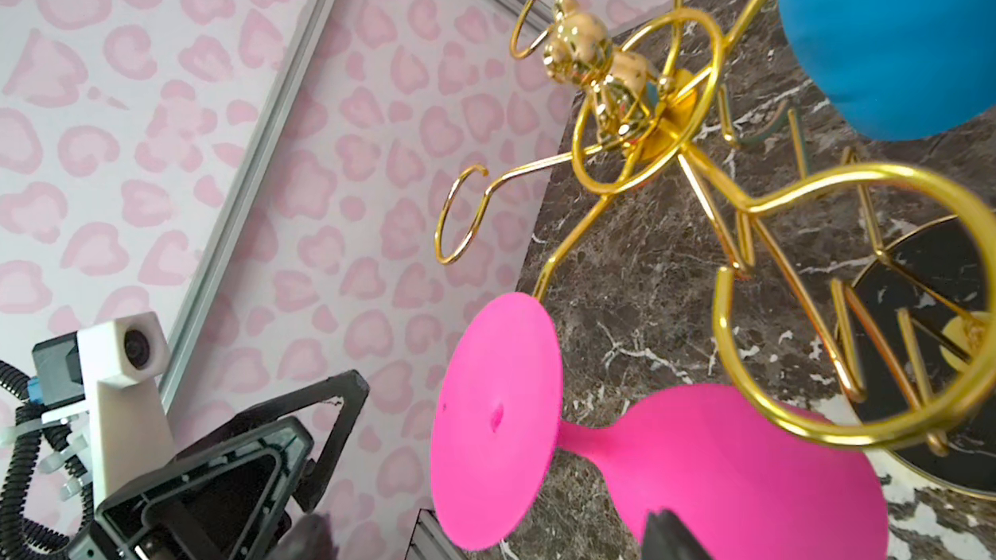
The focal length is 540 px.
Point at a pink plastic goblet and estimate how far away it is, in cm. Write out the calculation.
Pixel: (781, 504)
Edge pixels: (438, 409), (886, 507)
Size in pixels = sqrt((886 - 438)^2 + (507 - 409)^2) = 459 px
Real size ≈ 17.9 cm
Depth = focal length * real size / size in pixels = 540 * 17.9 / 459 = 21.1 cm
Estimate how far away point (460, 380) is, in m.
0.201
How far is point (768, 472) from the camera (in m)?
0.194
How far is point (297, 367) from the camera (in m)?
0.719
